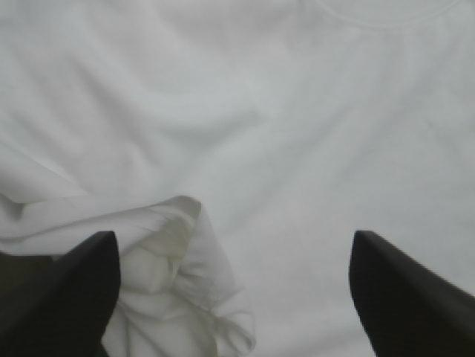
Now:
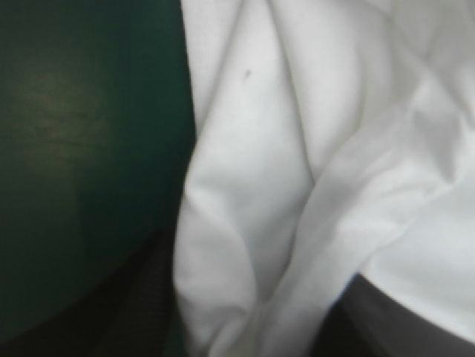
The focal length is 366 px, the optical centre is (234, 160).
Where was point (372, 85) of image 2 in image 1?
[209, 324]
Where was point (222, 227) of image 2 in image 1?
out of view
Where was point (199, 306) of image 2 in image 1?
out of view
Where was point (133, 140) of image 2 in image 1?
out of view
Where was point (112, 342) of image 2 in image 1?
on the gripper
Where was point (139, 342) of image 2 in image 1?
on the gripper
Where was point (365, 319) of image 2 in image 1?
on the gripper
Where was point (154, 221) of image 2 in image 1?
out of view
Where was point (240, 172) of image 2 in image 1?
out of view
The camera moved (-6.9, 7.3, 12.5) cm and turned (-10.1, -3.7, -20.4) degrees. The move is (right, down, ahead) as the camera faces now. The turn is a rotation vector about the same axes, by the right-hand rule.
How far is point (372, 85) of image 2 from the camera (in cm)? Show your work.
In image 1: (209, 324)
Lens distortion: small
Without the rotation = (209, 324) rotated by (10.1, 3.7, 20.4) degrees = (192, 239)
Shift in x = 192 - 372 = -180 px
Pixels from centre = 192 - 234 = -42 px
Depth = (focal length · move right - pixels from centre · move ahead) / shift = (366 · (-6.9) - (-42) · 12.5) / (-180) = (-2525.4 - (-525)) / (-180) = -2000.4 / (-180) = 11.1 cm
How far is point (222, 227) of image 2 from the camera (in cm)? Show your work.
In image 1: out of view, so can't triangulate
Estimated depth ≈ 10.9 cm
